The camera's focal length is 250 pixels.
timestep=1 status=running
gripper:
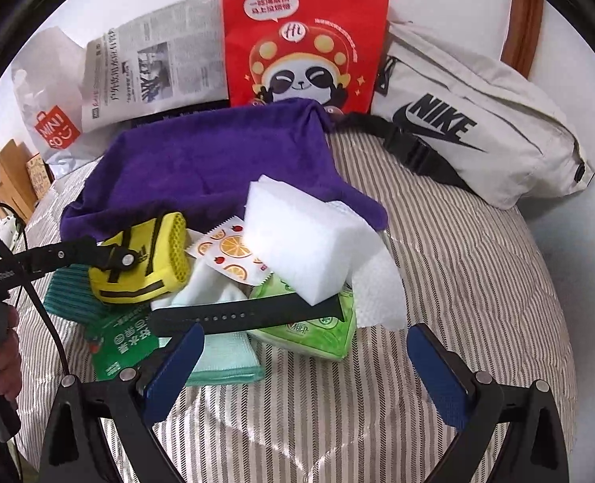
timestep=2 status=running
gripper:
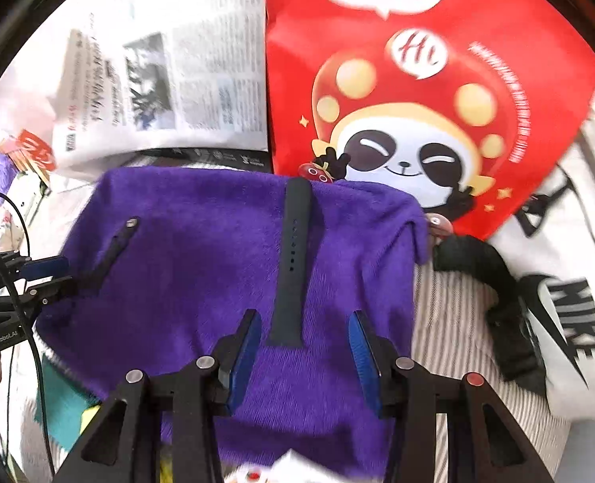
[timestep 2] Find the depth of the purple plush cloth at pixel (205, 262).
196 mm

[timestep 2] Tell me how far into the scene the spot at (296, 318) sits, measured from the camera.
172 mm

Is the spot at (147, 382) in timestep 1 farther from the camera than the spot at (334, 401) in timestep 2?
no

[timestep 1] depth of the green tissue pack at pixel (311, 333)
151 mm

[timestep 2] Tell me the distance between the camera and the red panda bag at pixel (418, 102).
125 mm

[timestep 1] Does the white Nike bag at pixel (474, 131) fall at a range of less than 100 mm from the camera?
no

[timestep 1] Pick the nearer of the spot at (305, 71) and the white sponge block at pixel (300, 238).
the white sponge block at pixel (300, 238)

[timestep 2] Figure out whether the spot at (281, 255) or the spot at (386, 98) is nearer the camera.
the spot at (386, 98)

